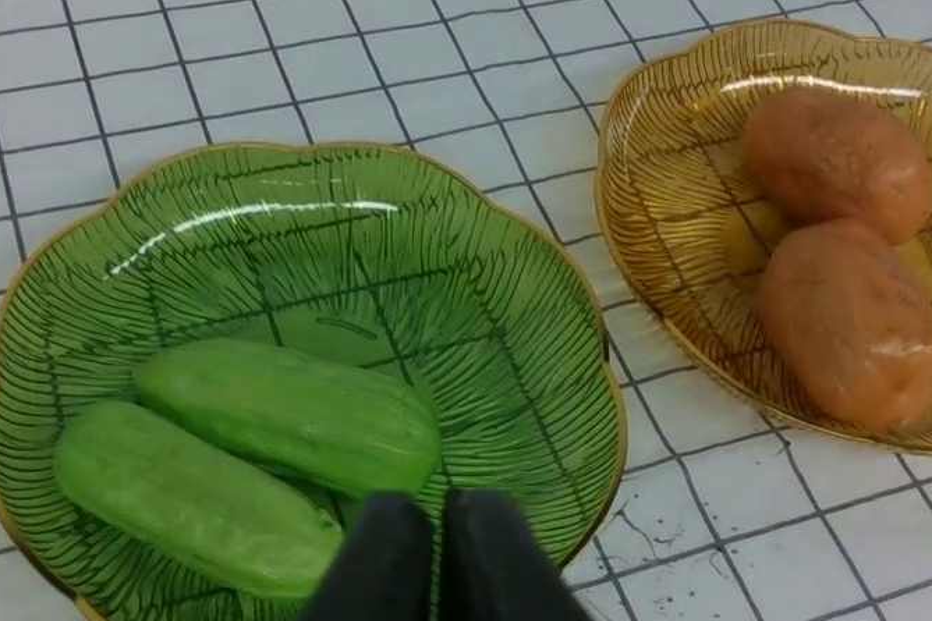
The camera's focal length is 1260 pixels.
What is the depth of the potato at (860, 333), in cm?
51.5
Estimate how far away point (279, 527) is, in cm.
44.4
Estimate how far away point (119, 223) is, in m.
0.529
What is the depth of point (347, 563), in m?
0.098
